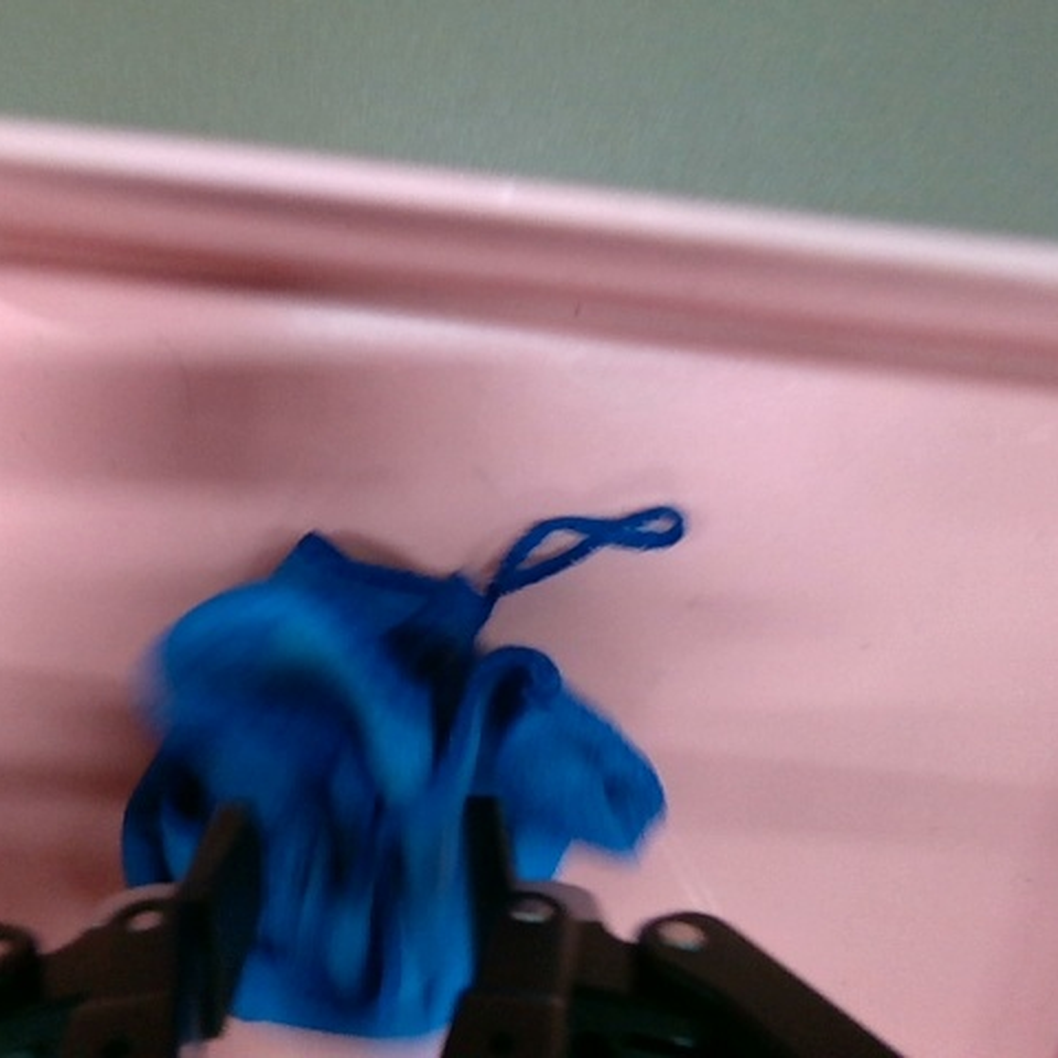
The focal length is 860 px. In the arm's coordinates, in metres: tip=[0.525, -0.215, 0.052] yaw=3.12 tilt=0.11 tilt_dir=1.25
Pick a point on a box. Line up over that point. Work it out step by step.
Box: at (40, 380)
Going straight down, the gripper lands at: (363, 817)
Offset right in the image ≈ -0.076 m
Offset up in the image ≈ 0.085 m
Image right, in the arm's axes = (cos(yaw), sin(yaw)) = (cos(3.12), sin(3.12)) = (-1.000, 0.022)
Image up, in the arm's axes = (-sin(yaw), cos(yaw)) = (-0.022, -1.000)
Move = offset right · image right + offset up · image up = -0.076 · (-1.000, 0.022) + 0.085 · (-0.022, -1.000) = (0.074, -0.087) m
New position = tip + move = (0.525, -0.215) + (0.074, -0.087) = (0.599, -0.302) m
Distance to move = √(0.074² + (-0.087)²) = 0.114 m
Lined up already (within 0.02 m)? 0.114 ≥ 0.02, so no
